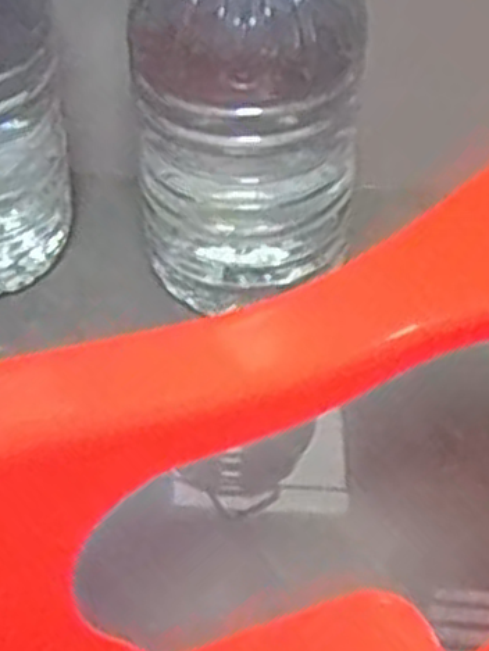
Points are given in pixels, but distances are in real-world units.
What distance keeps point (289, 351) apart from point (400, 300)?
0.180 ft

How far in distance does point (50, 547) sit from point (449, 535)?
67.5 cm

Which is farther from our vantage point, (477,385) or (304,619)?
(477,385)

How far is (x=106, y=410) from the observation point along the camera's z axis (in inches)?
16.24

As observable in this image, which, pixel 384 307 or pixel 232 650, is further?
pixel 232 650

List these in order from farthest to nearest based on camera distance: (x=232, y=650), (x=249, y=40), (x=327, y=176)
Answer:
(x=327, y=176) → (x=249, y=40) → (x=232, y=650)

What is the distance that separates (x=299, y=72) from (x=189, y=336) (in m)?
0.517

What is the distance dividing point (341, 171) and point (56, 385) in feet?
2.088

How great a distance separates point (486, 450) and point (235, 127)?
406mm

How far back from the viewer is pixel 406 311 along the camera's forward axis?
1.461 feet

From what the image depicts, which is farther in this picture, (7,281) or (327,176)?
(7,281)

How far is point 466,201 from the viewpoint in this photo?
44.9 cm

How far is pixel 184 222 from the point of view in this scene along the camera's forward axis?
3.727 ft

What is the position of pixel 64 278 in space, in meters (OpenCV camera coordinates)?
(-0.211, -0.056, 1.142)

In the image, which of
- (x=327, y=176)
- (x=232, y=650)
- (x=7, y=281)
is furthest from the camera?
(x=7, y=281)

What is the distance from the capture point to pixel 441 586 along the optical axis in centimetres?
103.0

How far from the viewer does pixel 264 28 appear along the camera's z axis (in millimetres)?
879

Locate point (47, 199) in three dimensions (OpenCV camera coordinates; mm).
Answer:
(-216, -139, 1062)

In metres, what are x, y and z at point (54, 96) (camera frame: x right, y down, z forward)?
(-0.197, -0.238, 0.998)

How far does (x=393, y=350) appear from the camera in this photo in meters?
0.445

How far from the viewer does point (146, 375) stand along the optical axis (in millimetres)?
426

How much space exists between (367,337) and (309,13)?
1.705 feet

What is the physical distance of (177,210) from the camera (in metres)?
1.126
